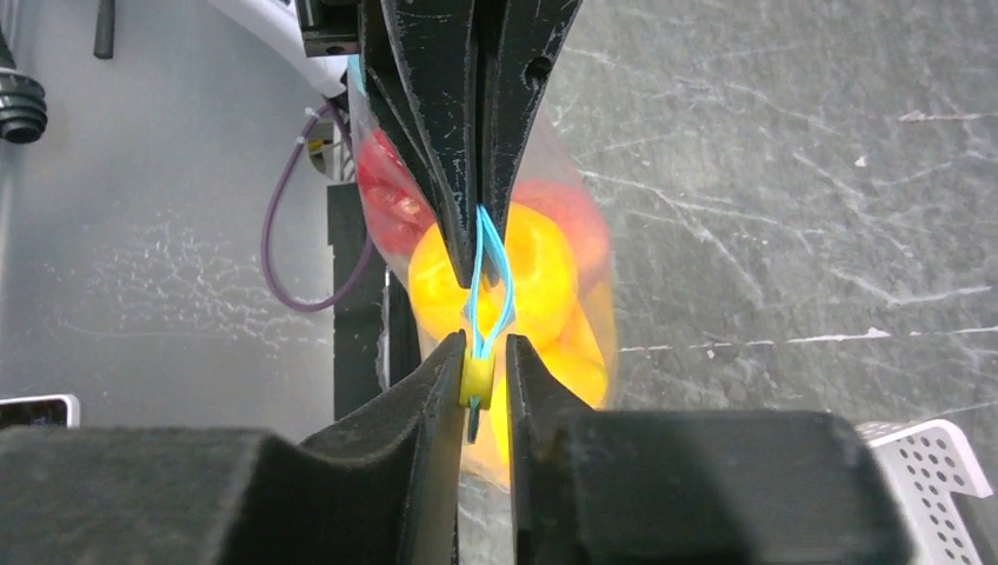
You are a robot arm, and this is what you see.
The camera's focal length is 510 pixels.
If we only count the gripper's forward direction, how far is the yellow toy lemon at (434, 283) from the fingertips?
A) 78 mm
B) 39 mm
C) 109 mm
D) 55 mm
D
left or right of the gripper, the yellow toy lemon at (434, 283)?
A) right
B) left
B
